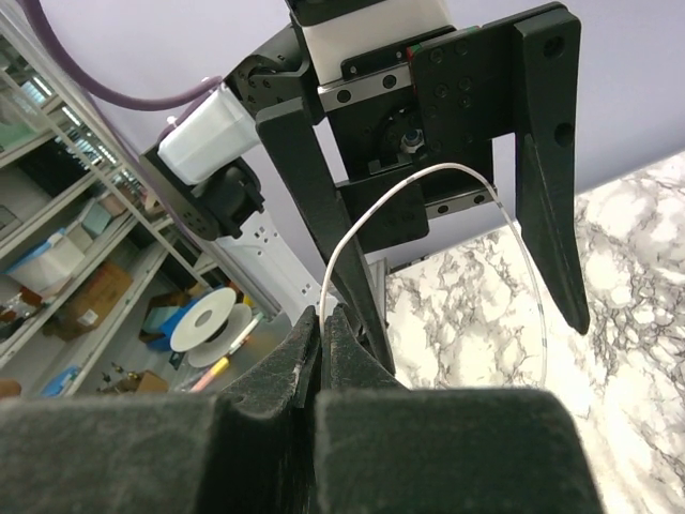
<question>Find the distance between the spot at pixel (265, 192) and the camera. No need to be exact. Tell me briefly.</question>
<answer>Looking through the camera, the spot at pixel (265, 192) is about 85 centimeters away.</answer>
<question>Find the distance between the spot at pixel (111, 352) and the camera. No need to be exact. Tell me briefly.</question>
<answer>Looking through the camera, the spot at pixel (111, 352) is about 242 centimeters away.</answer>
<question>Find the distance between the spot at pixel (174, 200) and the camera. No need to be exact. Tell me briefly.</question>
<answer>Looking through the camera, the spot at pixel (174, 200) is about 48 centimeters away.</answer>
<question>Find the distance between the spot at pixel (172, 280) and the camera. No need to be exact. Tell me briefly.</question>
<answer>Looking through the camera, the spot at pixel (172, 280) is about 301 centimeters away.</answer>
